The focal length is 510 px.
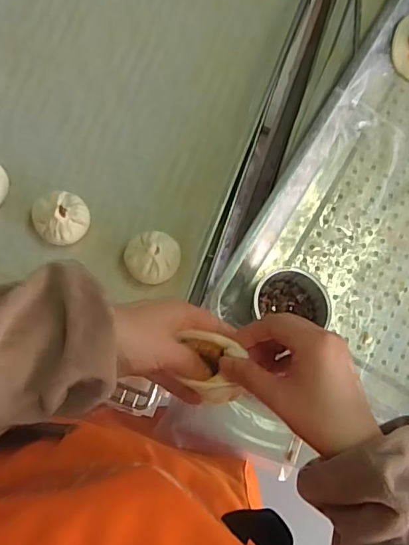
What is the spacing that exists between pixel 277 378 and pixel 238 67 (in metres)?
0.41

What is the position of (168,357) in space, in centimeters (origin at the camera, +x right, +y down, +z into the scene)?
(-2.2, 6.2, 36.7)

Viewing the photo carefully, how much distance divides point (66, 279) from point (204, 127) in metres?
0.33

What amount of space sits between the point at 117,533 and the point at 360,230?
1.389 feet

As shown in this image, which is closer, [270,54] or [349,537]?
[349,537]

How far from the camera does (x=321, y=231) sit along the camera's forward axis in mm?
555

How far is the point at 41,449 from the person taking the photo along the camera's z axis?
0.43m

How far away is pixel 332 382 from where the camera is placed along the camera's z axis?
0.33 metres

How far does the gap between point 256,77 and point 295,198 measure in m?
0.17

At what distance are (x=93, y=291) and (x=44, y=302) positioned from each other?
0.03 meters

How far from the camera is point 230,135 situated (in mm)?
601

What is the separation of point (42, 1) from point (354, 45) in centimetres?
35.4

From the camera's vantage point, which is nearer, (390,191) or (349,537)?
(349,537)

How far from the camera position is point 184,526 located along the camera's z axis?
25.0 cm

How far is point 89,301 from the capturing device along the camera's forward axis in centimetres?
33.5

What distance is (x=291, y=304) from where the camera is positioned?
533 mm

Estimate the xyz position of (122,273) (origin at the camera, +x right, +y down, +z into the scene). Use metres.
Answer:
(-0.083, 0.004, 0.568)

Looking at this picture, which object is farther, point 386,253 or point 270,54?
point 270,54

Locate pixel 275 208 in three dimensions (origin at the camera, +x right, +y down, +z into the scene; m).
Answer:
(0.080, -0.067, 0.543)

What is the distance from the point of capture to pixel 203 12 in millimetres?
623

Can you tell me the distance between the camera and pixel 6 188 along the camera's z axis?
1.848 feet

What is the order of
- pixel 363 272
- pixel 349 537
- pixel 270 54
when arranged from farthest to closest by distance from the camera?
pixel 270 54, pixel 363 272, pixel 349 537

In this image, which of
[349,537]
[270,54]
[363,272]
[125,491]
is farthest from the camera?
[270,54]
